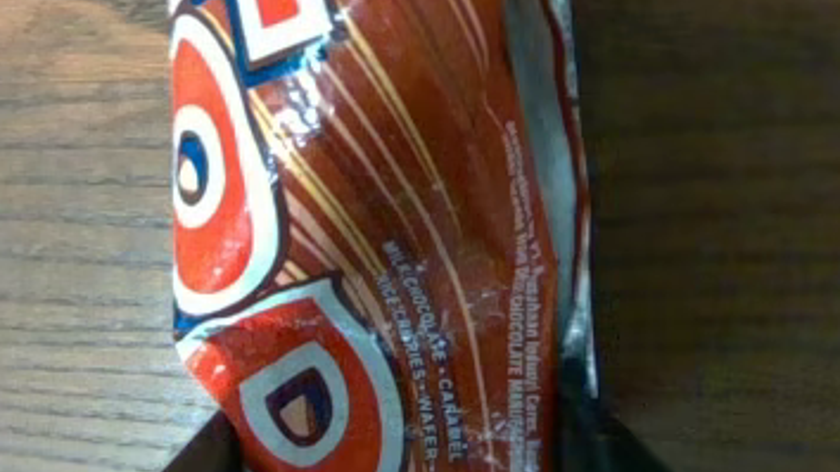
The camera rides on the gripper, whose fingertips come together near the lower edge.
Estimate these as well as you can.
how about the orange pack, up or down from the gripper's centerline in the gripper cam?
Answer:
up
